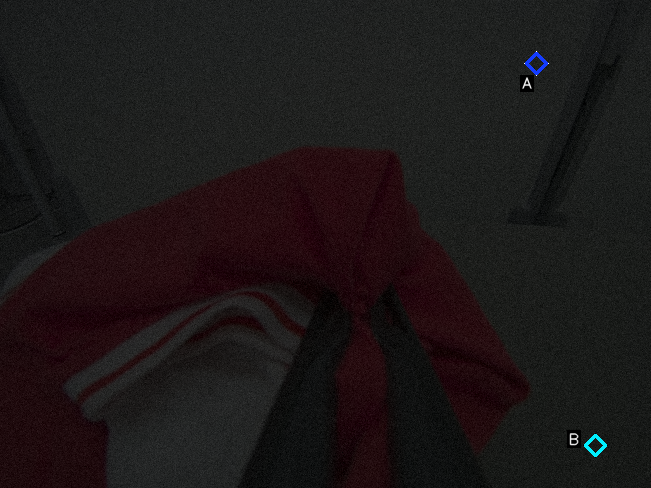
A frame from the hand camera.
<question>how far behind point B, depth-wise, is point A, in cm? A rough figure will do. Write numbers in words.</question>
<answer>thirty-five centimetres</answer>
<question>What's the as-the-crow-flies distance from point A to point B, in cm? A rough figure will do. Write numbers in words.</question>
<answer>fifty-five centimetres</answer>
